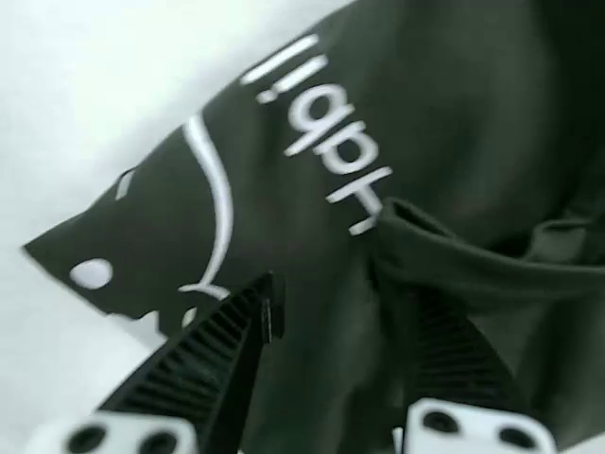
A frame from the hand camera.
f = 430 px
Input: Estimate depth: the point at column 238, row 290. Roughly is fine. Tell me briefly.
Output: 5 inches.
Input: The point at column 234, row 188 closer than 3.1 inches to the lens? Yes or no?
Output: No
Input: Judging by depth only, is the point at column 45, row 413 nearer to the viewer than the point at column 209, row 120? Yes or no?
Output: No
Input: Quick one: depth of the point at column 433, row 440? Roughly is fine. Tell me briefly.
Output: Approximately 3 inches.
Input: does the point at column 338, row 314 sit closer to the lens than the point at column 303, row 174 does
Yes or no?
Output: No
